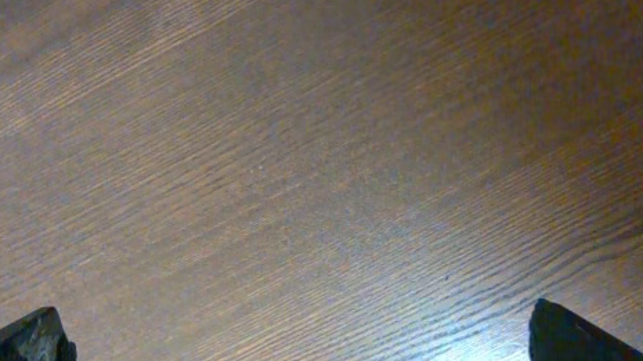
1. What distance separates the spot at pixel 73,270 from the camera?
29.9 centimetres.
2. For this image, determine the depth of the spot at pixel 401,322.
About 31.3 centimetres.
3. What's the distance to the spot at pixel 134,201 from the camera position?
About 30.4 centimetres.
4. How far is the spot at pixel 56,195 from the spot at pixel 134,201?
I get 5.7 centimetres.
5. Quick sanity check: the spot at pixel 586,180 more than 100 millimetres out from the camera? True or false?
True
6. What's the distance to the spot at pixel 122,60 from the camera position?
About 30.7 centimetres.
